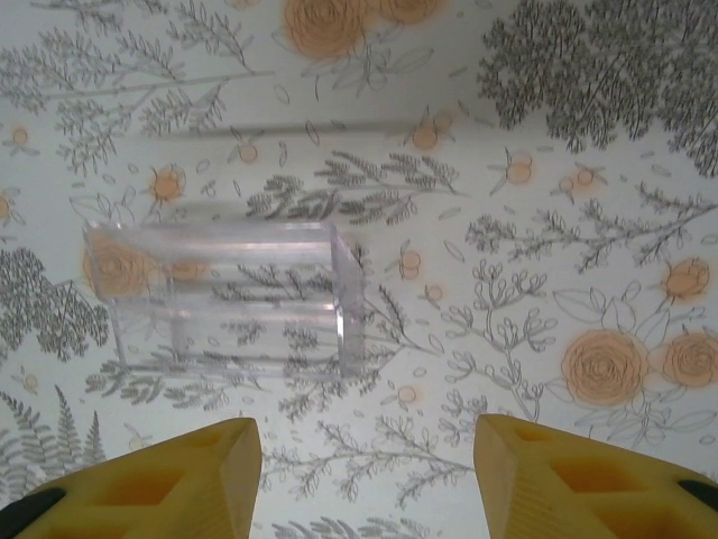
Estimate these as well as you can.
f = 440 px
What distance is the worktop near (x=583, y=225) from the camera at? -> Maybe 20.7 cm.
What's the camera's distance to the surface at (x=488, y=425)? -> 8.4 cm, roughly.
What is the depth value of the surface at (x=597, y=57)? -> It's roughly 19.8 cm from the lens.
Is the surface at (x=385, y=143) further back in the scene than the surface at (x=217, y=432)? -> Yes.
How far is the surface at (x=98, y=172) from me, looking through this camera? -> Close to 23.6 cm.
